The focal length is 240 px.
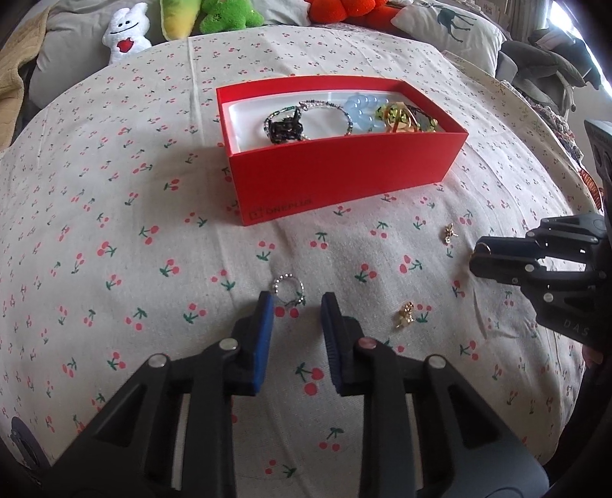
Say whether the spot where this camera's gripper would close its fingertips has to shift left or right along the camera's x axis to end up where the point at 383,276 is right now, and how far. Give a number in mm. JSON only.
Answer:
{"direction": "right", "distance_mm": 52}

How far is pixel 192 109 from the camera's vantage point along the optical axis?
0.20m

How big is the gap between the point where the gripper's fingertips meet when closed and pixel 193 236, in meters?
0.07

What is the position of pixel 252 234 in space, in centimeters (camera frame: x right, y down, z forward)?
(-2.6, -0.4, 14.1)

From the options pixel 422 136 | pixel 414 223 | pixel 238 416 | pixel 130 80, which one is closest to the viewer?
pixel 238 416

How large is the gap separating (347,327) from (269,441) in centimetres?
6.8

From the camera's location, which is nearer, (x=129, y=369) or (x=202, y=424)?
(x=202, y=424)

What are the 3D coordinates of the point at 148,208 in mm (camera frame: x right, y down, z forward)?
(-101, -22, 139)

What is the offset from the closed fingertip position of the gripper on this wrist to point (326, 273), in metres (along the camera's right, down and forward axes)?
(0.018, -0.017, 0.002)

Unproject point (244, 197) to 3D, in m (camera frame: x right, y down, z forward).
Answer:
(-0.028, -0.024, 0.124)

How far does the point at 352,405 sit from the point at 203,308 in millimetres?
90

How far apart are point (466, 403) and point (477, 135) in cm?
35.6

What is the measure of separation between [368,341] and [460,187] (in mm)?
179

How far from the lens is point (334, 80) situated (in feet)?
0.53

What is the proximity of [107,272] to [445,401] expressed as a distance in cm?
17.7

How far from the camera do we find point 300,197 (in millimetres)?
140

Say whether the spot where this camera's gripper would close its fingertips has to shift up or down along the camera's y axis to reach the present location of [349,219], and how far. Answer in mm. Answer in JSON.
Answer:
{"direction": "up", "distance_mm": 49}

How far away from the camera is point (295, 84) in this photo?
158 millimetres

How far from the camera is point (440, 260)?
13.8 centimetres

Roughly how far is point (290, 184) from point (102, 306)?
13.6 centimetres

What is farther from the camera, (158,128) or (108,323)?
(158,128)

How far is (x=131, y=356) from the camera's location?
0.09m

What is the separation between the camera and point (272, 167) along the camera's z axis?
4.48 inches

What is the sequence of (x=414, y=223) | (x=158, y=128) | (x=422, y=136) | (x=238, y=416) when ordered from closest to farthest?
(x=238, y=416) < (x=422, y=136) < (x=414, y=223) < (x=158, y=128)

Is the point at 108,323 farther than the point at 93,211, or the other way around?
the point at 93,211

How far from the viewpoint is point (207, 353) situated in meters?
0.07

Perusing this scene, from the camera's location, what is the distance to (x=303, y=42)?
0.30 metres
